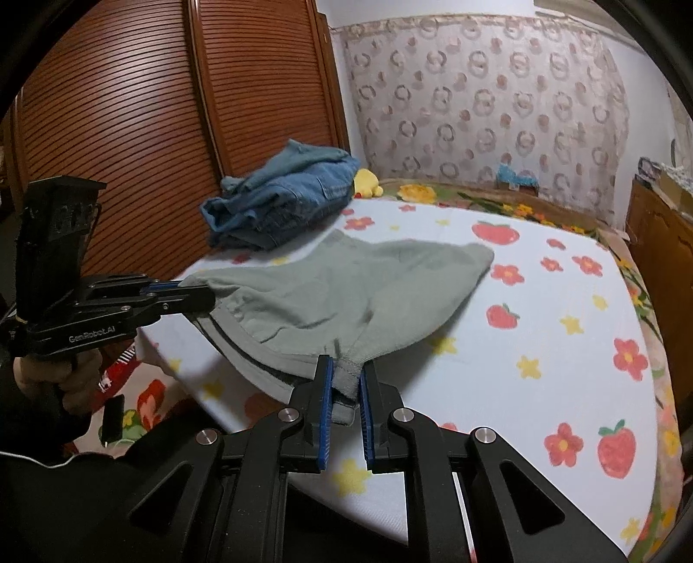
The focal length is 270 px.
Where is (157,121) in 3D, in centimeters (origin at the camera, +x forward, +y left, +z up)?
(56.8, 61.0, 56.7)

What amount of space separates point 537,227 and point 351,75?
7.445 feet

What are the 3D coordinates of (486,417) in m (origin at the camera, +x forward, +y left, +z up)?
(0.160, -0.102, -0.087)

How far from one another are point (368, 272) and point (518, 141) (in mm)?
1988

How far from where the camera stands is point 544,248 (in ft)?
1.015

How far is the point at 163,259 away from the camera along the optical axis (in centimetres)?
76.1

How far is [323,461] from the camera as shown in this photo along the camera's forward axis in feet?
0.220

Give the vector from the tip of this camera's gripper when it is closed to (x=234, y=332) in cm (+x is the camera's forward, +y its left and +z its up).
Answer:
(3.9, 7.5, 1.2)

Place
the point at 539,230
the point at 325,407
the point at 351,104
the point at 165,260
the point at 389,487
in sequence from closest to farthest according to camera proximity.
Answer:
the point at 325,407, the point at 389,487, the point at 539,230, the point at 165,260, the point at 351,104

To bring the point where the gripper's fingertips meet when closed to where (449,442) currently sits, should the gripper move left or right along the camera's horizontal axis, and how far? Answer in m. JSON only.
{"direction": "right", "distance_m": 0.031}

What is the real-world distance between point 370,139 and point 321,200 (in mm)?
2107

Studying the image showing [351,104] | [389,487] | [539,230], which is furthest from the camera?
[351,104]

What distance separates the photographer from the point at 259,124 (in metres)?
0.877

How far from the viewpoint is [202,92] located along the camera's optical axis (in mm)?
627

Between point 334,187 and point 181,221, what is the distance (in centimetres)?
66.6

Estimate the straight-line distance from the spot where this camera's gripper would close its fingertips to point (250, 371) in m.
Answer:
0.062

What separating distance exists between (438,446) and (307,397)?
0.050m

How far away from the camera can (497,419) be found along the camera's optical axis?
15.6 centimetres

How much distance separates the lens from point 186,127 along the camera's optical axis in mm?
668

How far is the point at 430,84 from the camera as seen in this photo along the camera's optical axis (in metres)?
1.487

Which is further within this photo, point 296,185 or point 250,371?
point 296,185

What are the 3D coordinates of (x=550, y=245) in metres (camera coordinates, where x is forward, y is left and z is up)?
(0.314, -0.310, 0.076)

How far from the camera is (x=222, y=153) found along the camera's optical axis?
31.16 inches

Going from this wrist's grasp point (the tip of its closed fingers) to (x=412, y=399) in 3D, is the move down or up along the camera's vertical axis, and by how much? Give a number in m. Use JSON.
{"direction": "down", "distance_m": 0.040}

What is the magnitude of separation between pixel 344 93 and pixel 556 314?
239.6 centimetres

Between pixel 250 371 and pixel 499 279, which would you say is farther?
pixel 499 279

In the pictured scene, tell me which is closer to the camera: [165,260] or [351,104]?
[165,260]
